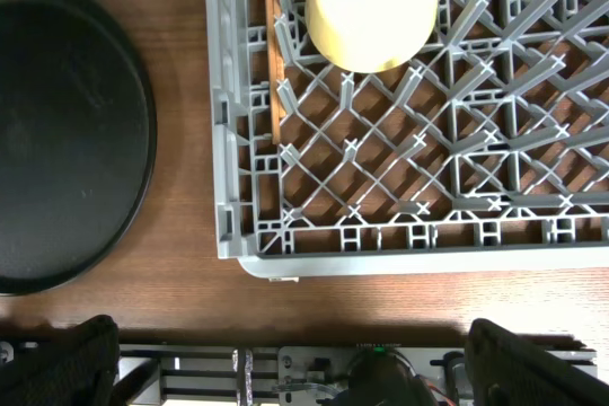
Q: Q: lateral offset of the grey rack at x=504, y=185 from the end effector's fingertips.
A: 8.3 inches right
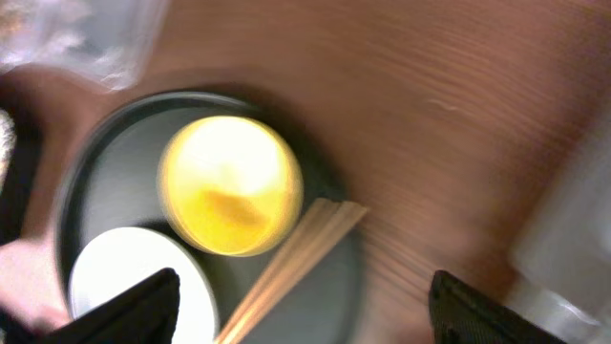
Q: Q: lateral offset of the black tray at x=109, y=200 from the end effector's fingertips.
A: 9.2 inches left
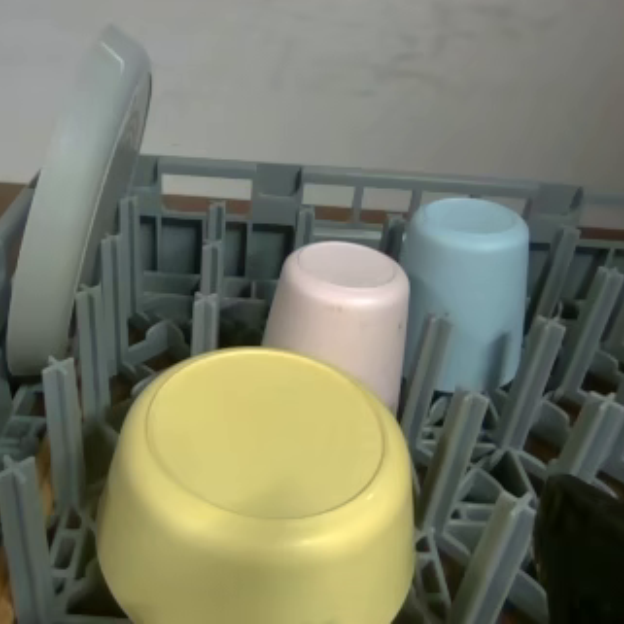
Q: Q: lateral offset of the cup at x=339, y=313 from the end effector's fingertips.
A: 1.8 inches right
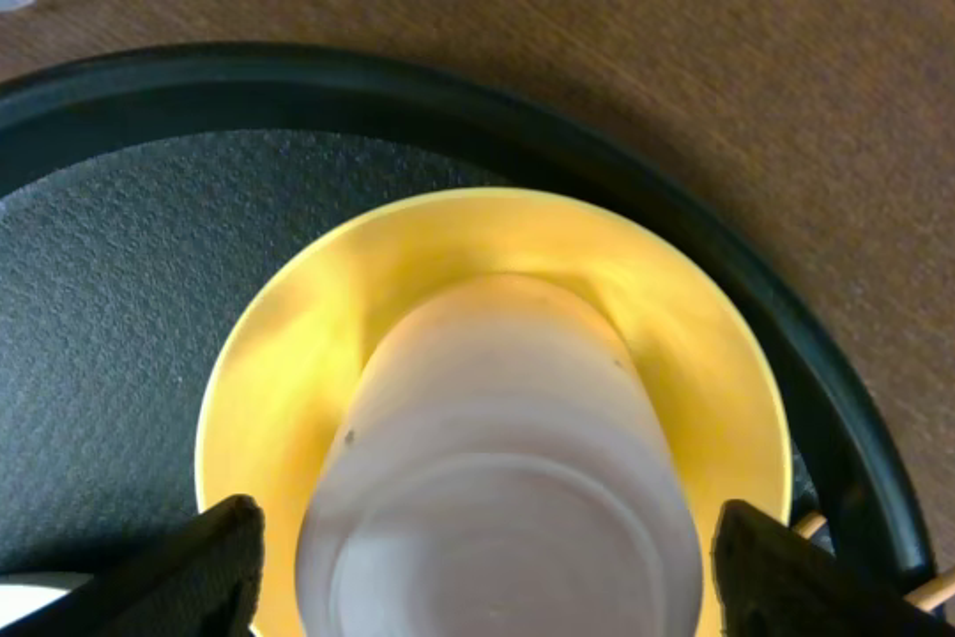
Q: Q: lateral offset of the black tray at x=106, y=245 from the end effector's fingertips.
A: 4.3 inches left
